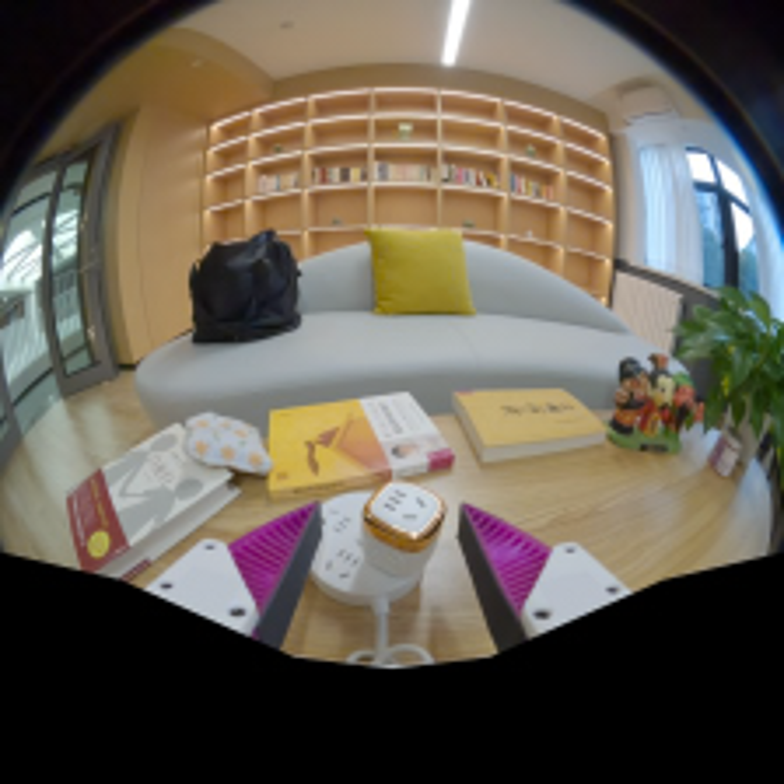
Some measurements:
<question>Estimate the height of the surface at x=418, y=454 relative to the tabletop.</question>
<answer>approx. 0.7 in</answer>
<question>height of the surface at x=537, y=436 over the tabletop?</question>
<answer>approx. 1.0 in</answer>
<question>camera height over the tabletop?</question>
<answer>approx. 9.1 in</answer>
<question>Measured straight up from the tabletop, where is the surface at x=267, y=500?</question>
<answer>approx. 0.0 in</answer>
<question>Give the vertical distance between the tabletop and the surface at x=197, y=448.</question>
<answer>approx. 2.6 in</answer>
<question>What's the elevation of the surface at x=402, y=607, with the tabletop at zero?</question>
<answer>approx. 0.0 in</answer>
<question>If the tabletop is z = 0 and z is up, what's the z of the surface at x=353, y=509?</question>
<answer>approx. 1.2 in</answer>
